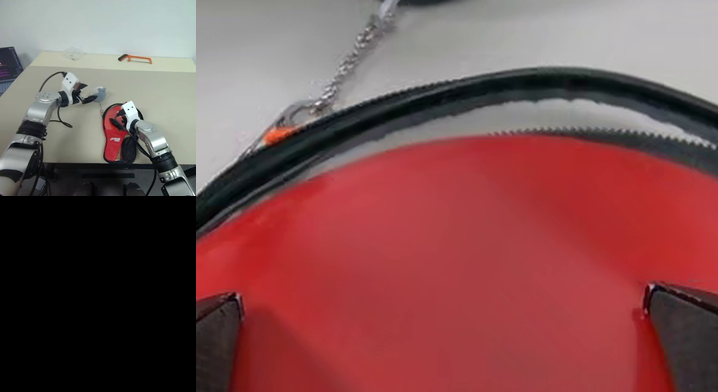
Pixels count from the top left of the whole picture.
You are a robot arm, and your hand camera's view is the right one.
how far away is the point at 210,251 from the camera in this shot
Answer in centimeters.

10.7

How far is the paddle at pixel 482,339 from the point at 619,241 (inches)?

1.2

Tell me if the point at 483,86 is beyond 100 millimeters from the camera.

Yes

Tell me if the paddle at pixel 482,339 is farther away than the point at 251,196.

No

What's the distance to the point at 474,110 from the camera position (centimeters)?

14.3

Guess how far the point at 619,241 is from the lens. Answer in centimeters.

11.3

